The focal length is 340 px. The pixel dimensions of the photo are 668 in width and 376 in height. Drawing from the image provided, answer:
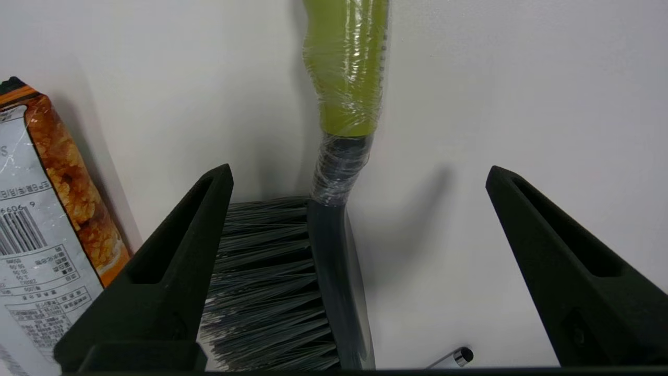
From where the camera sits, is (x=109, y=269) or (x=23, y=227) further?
(x=109, y=269)

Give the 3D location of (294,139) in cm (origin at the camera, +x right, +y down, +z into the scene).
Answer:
(-2.1, -2.5, 15.5)

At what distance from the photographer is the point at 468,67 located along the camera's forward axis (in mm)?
133

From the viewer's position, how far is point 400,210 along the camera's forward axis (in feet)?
0.555

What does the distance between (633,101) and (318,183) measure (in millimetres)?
130

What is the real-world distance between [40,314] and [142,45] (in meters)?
0.133

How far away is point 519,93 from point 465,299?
0.391 feet

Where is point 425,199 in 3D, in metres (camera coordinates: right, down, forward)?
(0.042, 0.003, 0.165)

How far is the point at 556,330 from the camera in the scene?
84 millimetres

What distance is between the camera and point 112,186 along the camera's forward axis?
0.176 metres

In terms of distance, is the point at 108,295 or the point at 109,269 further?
the point at 109,269

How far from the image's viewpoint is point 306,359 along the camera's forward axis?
16.1cm

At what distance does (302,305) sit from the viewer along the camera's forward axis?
152 mm

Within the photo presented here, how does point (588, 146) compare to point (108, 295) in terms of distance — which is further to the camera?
point (588, 146)

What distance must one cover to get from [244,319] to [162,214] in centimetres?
7.6

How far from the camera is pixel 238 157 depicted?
0.162 metres

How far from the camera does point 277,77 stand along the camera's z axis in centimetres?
14.1

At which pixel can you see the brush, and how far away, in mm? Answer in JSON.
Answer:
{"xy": [291, 282], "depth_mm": 147}
